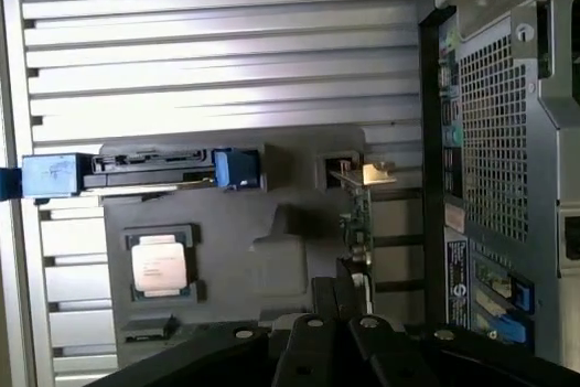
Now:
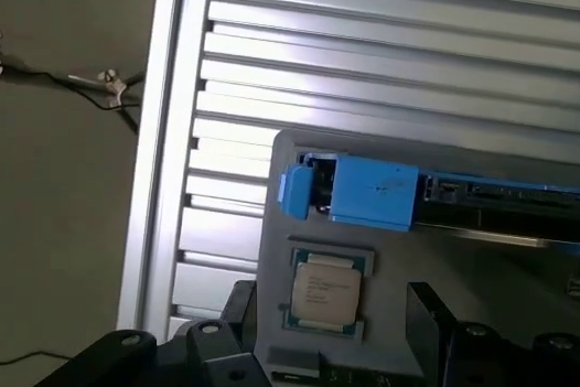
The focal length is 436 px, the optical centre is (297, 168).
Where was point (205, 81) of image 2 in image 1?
[41, 117]
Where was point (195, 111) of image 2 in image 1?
[34, 143]
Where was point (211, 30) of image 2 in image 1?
[32, 75]
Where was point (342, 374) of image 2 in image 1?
[187, 329]
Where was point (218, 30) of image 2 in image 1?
[39, 74]
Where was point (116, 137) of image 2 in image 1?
hidden
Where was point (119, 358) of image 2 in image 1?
on the gripper
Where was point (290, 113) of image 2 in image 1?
[109, 129]
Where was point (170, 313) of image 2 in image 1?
[48, 310]
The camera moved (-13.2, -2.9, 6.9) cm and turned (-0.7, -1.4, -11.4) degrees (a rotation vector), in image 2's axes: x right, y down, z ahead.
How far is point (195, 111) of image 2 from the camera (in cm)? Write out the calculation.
Same point in image 1: (34, 143)
Lens distortion: small
Without the rotation = (34, 143) rotated by (0.7, 1.4, 11.4) degrees = (58, 88)
Shift in x = 58 - 195 = -137 px
Pixels from centre = 58 - 297 = -239 px
Depth = (focal length * move right - pixels from centre * move ahead) / shift = (436 * (-13.2) - (-239) * 6.9) / (-137) = (-5755.2 - (-1649.1)) / (-137) = -4106.1 / (-137) = 30.0 cm
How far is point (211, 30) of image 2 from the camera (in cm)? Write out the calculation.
Same point in image 1: (32, 75)
Lens distortion: small
Without the rotation = (32, 75) rotated by (0.7, 1.4, 11.4) degrees = (69, 22)
Shift in x = 69 - 211 = -142 px
Pixels from centre = 69 - 297 = -228 px
Depth = (focal length * move right - pixels from centre * move ahead) / shift = (436 * (-13.2) - (-228) * 6.9) / (-142) = (-5755.2 - (-1573.2)) / (-142) = -4182 / (-142) = 29.5 cm
